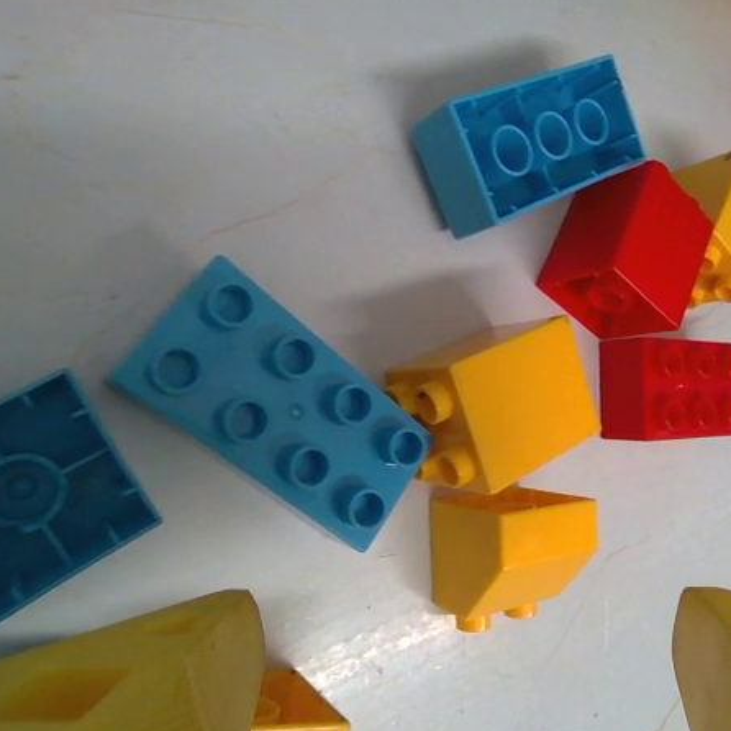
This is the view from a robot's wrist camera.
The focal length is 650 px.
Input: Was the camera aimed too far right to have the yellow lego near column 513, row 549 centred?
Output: No
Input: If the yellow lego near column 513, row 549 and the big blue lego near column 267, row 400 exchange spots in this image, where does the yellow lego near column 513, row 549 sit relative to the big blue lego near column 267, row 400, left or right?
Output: Left
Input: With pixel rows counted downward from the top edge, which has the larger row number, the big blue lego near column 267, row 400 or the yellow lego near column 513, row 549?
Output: The yellow lego
